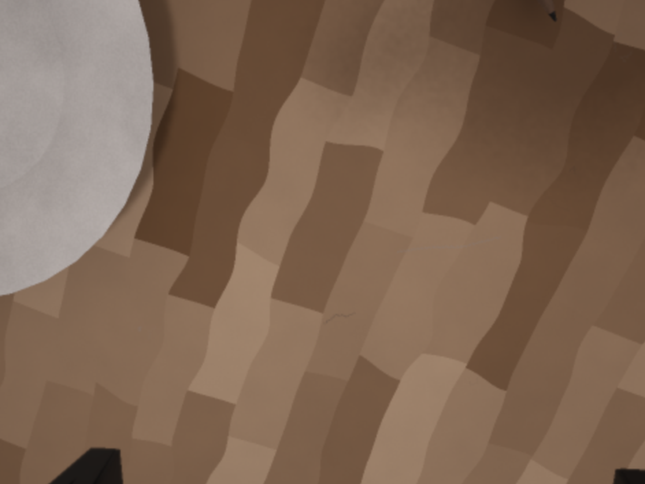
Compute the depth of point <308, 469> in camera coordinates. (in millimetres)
Roughly 279 millimetres.
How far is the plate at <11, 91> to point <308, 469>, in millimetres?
About 192 millimetres apart.
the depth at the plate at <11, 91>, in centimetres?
It's roughly 23.7 centimetres from the lens.
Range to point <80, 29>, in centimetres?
Somewhere near 22.2 centimetres.
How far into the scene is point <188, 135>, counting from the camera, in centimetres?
Roughly 24.0 centimetres from the viewpoint.
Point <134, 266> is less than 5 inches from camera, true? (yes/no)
no
